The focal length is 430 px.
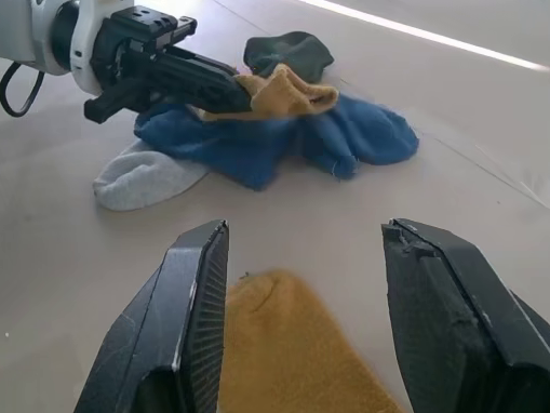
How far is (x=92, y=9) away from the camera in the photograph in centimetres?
26.6

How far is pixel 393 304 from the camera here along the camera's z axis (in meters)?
0.092

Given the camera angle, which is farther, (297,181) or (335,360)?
(297,181)

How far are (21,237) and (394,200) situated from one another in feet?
0.898

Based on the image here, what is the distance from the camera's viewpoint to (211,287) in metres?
0.077

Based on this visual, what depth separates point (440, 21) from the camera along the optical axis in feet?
1.805

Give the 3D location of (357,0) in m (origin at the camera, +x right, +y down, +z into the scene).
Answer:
(0.121, -0.303, 0.615)

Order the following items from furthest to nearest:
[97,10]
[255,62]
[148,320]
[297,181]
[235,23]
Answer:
1. [235,23]
2. [255,62]
3. [297,181]
4. [97,10]
5. [148,320]

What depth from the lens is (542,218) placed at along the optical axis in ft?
0.988

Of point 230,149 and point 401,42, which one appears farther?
point 401,42

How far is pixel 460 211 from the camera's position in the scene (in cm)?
30.9

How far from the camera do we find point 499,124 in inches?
15.05

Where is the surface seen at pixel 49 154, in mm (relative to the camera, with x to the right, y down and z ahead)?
(-201, -47, 371)

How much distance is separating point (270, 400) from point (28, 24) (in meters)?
0.292

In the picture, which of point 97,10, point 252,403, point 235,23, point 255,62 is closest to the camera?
point 252,403

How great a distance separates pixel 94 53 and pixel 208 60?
0.253 feet

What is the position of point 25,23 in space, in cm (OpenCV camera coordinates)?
(-17.5, -12.9, 28.8)

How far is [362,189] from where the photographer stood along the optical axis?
32.8 cm

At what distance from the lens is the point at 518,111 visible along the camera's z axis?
1.295 ft

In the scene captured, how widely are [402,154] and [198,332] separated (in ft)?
0.996

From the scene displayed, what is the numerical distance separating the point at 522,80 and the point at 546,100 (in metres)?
0.039

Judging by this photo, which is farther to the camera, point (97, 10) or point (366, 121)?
point (366, 121)
